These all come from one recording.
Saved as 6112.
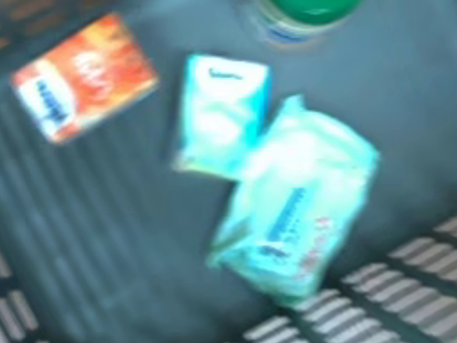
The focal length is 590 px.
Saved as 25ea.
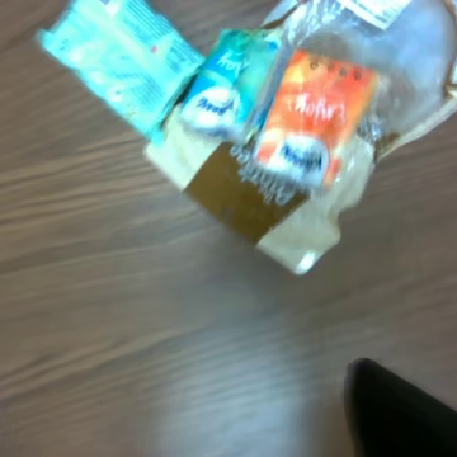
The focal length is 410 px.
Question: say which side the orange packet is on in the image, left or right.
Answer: Right

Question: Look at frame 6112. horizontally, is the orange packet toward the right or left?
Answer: Left

